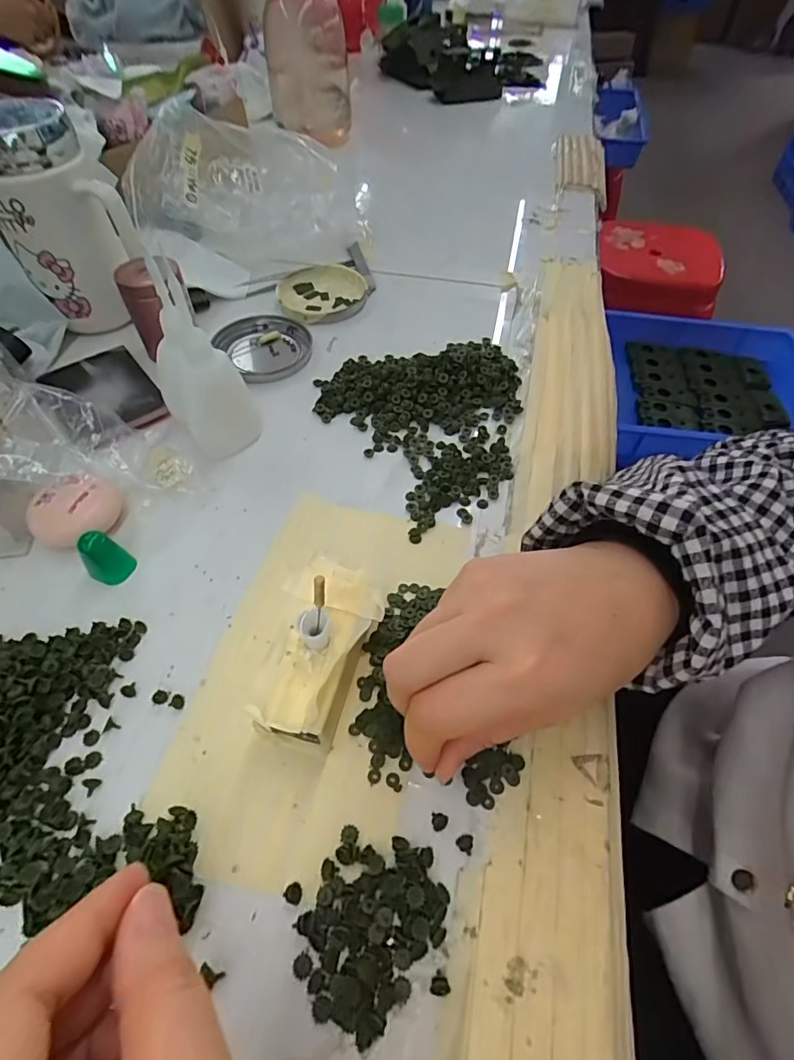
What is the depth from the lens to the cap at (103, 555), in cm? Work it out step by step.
Opposite edges: (78, 540), (128, 579)
Real span across the line of sight ≈ 3.5 cm
Span in the image = √((128 − 78)² + (579 − 540)²) = 63 px
Focal length ≈ 500 px
Distance from the camera = focal length × real span ÷ span in the image = 500 × 3.5 ÷ 63 = 27.8 cm
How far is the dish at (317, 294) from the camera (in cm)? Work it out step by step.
Opposite edges: (277, 299), (369, 288)
Real span across the line of sight ≈ 8.4 cm
Span in the image = √((369 − 277)² + (299 − 288)²) = 93 px
Distance from the camera = focal length × real span ÷ span in the image = 500 × 8.4 ÷ 93 = 45.2 cm
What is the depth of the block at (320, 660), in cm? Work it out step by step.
Opposite edges: (346, 567), (290, 736)
Real span across the line of sight ≈ 8.3 cm
Span in the image = √((346 − 290)² + (736 − 567)²) = 178 px
Distance from the camera = focal length × real span ÷ span in the image = 500 × 8.3 ÷ 178 = 23.3 cm
